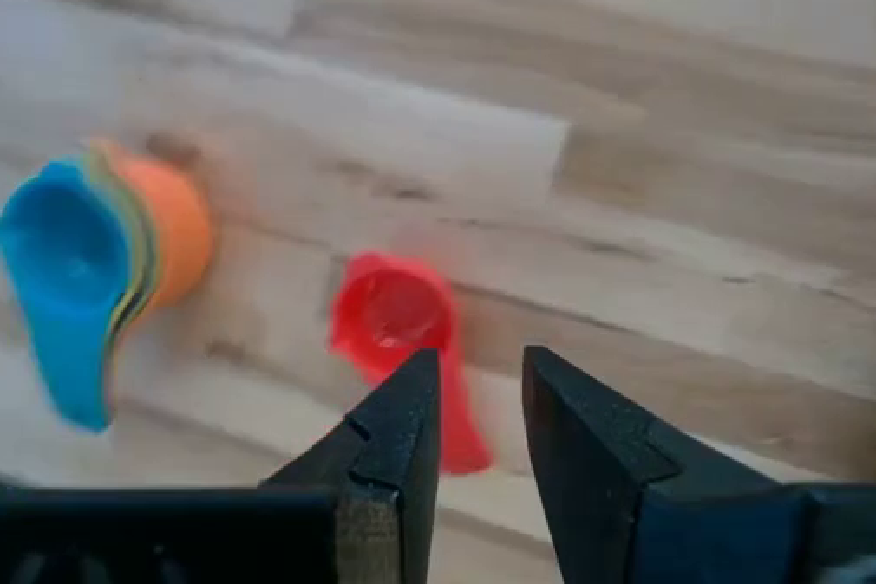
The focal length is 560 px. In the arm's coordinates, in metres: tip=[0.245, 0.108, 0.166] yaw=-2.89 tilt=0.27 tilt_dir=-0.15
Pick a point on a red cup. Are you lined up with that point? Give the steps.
Red cup: pixel (394, 314)
Going straight down, the gripper lands at: (545, 223)
Error right in the picture ~ -0.075 m
Error up in the picture ~ -0.050 m
Picture right, in the arm's axes = (cos(yaw), sin(yaw)) = (cos(-2.89), sin(-2.89)) = (-0.969, -0.249)
Picture up, in the arm's axes = (-sin(yaw), cos(yaw)) = (0.249, -0.969)
Move = error right * picture right + error up * picture up = -0.075 * (-0.969, -0.249) + (-0.050) * (0.249, -0.969) = (0.060, 0.067) m
New position = tip + move = (0.245, 0.108) + (0.060, 0.067) = (0.305, 0.175) m
Length of the move = sqrt(0.060**2 + 0.067**2) = 0.090 m
Lined up (within 0.02 m)? 0.090 >= 0.02, so no
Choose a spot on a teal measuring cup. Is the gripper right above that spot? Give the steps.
Teal measuring cup: pixel (59, 236)
Going straight down, the gripper lands at: (545, 223)
Error right in the picture ~ -0.226 m
Error up in the picture ~ -0.006 m
Picture right, in the arm's axes = (cos(yaw), sin(yaw)) = (cos(-2.89), sin(-2.89)) = (-0.969, -0.249)
Picture up, in the arm's axes = (-sin(yaw), cos(yaw)) = (0.249, -0.969)
Move = error right * picture right + error up * picture up = -0.226 * (-0.969, -0.249) + (-0.006) * (0.249, -0.969) = (0.217, 0.062) m
New position = tip + move = (0.245, 0.108) + (0.217, 0.062) = (0.462, 0.170) m
Length of the move = sqrt(0.217**2 + 0.062**2) = 0.226 m
Lined up (within 0.02 m)? 0.226 >= 0.02, so no
